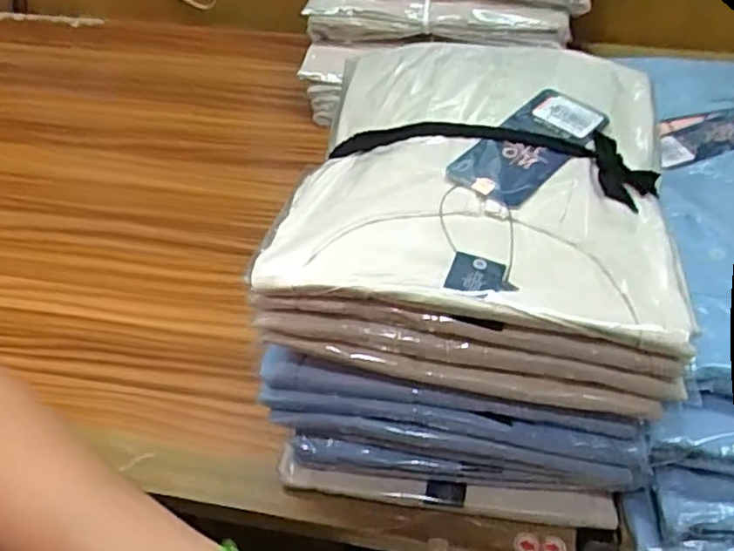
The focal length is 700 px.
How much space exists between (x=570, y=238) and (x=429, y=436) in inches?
5.42

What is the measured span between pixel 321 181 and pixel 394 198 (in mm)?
52

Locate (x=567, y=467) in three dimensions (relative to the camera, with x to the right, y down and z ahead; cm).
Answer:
(11.2, 10.8, 39.0)

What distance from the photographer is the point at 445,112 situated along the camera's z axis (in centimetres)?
42.2

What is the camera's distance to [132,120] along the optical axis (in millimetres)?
763

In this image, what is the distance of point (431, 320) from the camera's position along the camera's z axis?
1.099ft

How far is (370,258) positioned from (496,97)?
0.15m

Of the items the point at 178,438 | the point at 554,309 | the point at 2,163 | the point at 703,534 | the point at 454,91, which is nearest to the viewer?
the point at 554,309

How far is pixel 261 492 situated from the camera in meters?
0.46

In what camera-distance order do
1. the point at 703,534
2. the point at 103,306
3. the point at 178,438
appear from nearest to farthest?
the point at 703,534
the point at 178,438
the point at 103,306

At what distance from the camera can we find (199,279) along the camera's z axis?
0.60 m

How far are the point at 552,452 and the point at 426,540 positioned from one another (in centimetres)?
10.8

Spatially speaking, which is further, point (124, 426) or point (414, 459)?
point (124, 426)

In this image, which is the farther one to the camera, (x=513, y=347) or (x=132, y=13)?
(x=132, y=13)

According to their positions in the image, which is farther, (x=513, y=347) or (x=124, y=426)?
(x=124, y=426)

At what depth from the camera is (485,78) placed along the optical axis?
1.459 feet

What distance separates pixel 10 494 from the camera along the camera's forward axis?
27.1cm

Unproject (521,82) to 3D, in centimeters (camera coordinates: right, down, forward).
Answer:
(9.8, -12.2, 44.2)

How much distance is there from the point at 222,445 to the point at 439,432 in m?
0.18

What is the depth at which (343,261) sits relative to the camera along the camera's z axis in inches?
13.41

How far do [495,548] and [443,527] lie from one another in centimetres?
3.4

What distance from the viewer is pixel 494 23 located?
696 mm

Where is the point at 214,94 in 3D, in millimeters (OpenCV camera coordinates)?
(-176, -208, 803)
